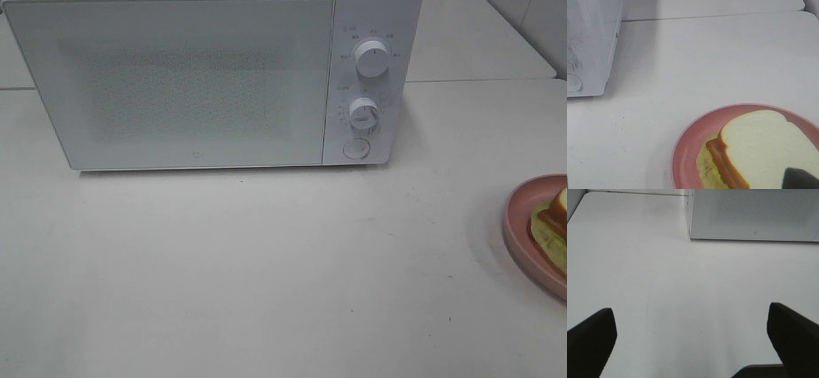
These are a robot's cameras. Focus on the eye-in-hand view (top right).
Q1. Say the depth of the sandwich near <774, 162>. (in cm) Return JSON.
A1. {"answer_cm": 39.3}

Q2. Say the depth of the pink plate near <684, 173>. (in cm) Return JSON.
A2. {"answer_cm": 43.3}

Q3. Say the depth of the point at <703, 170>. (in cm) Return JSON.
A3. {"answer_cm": 42.1}

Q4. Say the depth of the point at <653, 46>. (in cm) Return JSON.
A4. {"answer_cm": 65.7}

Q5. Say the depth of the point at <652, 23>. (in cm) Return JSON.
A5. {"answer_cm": 71.3}

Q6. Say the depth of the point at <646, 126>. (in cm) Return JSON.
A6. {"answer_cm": 50.8}

